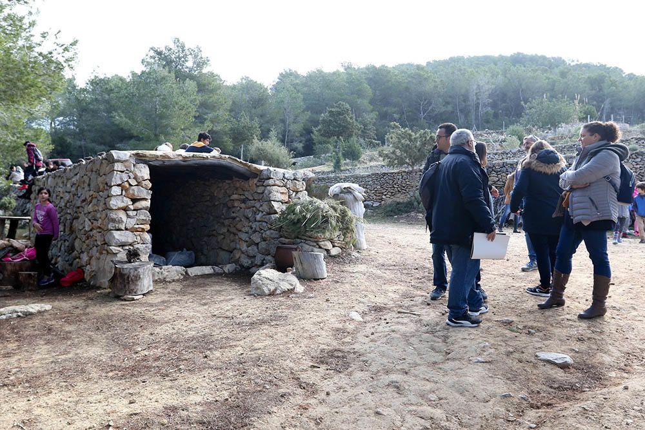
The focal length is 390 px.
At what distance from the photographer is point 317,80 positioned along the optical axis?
4322 cm

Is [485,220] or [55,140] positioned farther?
[55,140]

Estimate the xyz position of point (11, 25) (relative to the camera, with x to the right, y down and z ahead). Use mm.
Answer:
(-6558, -4004, 8227)

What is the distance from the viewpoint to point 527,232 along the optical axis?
378cm

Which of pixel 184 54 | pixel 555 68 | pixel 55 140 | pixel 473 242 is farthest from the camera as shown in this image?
pixel 555 68

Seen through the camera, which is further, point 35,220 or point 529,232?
point 35,220

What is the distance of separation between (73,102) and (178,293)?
1063 inches

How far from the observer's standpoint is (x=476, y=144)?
4.16m

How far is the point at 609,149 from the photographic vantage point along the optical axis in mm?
3094

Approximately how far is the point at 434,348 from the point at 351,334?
0.78 m

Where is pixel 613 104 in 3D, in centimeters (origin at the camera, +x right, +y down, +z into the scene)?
(2685, -1019, 3600)

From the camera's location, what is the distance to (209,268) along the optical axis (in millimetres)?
6395

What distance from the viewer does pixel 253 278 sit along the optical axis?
5.13 m

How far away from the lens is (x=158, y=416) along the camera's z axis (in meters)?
2.21

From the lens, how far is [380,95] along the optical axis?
40688 mm

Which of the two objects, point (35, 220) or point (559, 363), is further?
point (35, 220)

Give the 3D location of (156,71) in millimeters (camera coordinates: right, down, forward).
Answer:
(-9445, -8180, 22156)

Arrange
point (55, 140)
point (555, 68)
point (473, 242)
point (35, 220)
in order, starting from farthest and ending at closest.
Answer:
1. point (555, 68)
2. point (55, 140)
3. point (35, 220)
4. point (473, 242)

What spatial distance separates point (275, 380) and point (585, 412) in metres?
1.77

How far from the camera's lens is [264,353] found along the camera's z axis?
304 cm

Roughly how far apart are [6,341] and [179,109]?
1940cm

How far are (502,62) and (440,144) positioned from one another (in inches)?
2630

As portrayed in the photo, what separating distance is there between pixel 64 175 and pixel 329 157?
19.4 m
